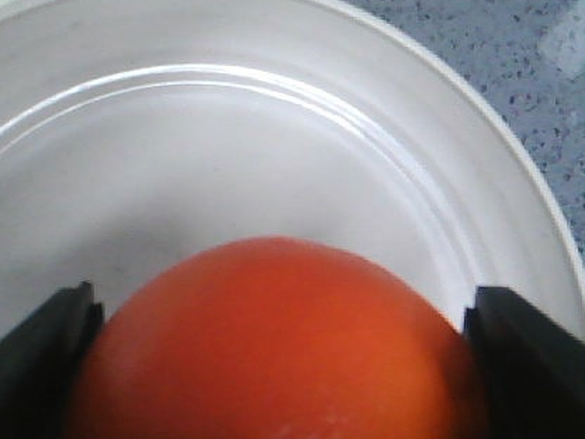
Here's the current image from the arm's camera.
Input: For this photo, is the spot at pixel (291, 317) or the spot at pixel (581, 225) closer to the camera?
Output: The spot at pixel (291, 317) sits closer.
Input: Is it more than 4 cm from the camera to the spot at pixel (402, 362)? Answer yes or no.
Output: yes
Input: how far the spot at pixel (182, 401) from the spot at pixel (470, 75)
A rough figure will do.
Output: Just about 17 cm.
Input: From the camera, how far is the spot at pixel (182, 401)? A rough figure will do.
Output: Depth: 9 cm.
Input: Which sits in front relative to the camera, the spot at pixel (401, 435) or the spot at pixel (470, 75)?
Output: the spot at pixel (401, 435)
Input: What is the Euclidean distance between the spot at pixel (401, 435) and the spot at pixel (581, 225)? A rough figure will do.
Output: I get 16 cm.
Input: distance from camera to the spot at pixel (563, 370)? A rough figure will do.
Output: It's roughly 9 cm from the lens.
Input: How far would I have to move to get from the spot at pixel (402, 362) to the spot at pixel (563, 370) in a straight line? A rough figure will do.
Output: Straight line: 2 cm.
